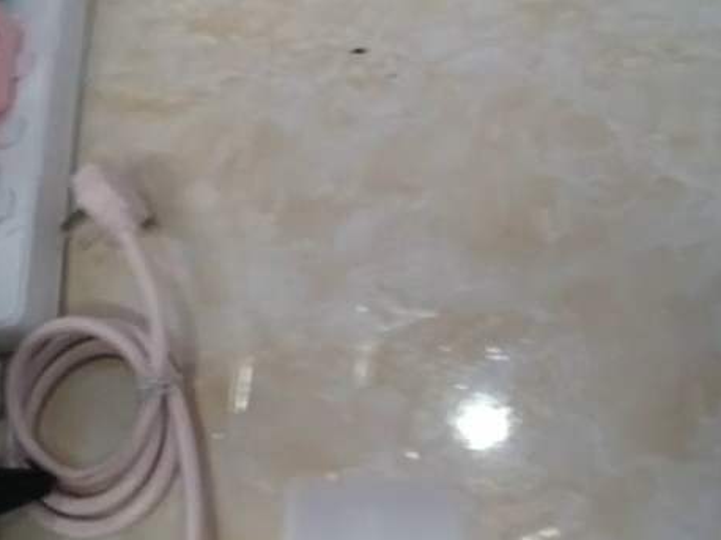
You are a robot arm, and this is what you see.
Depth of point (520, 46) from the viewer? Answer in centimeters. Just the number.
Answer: 33.8
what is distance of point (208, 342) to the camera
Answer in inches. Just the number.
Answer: 12.8
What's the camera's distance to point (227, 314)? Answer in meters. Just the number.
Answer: 0.329
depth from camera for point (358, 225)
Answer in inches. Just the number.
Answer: 12.9
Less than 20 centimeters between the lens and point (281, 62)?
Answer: Nope.
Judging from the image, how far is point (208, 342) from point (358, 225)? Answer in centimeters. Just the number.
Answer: 7.8
